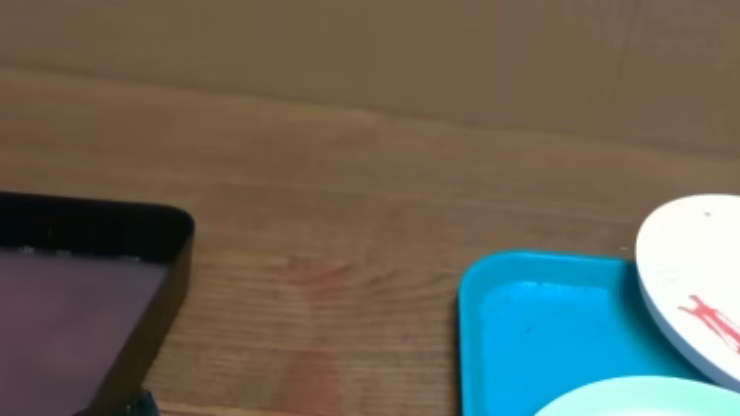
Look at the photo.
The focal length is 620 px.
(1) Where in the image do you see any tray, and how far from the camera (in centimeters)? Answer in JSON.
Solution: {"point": [541, 317], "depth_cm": 36}
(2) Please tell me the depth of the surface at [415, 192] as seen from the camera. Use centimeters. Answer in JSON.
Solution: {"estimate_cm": 48}
